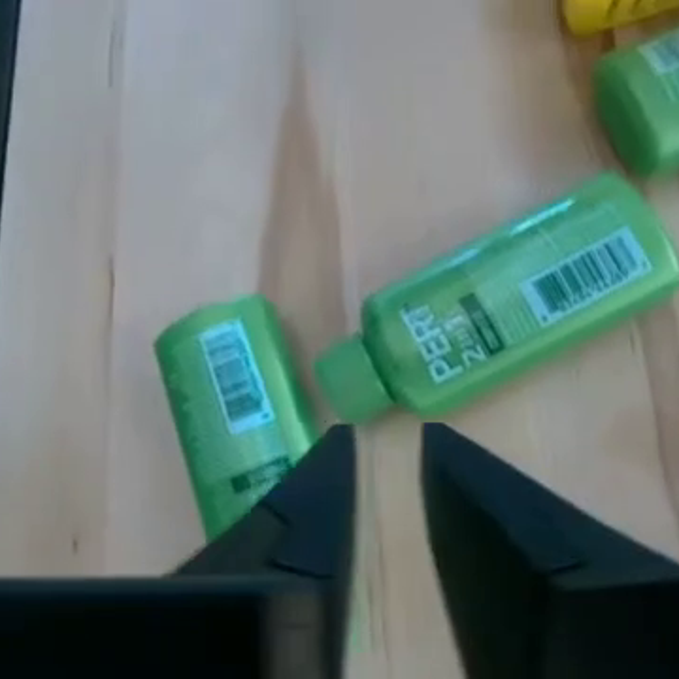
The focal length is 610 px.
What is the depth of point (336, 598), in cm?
6.5
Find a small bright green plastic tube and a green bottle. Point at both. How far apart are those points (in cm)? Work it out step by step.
Small bright green plastic tube: at (236, 398), depth ~ 16.6 cm
Green bottle: at (549, 280), depth ~ 15.5 cm
Offset in the image plane ~ 8.7 cm
Depth offset = 16.6 - 15.5 = 1.1 cm
Straight-line distance = sqrt(offset in the image plane**2 + depth offset**2) = sqrt(8.7**2 + 1.1**2) = 8.8 cm
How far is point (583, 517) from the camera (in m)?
0.070
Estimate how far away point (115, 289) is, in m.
0.213
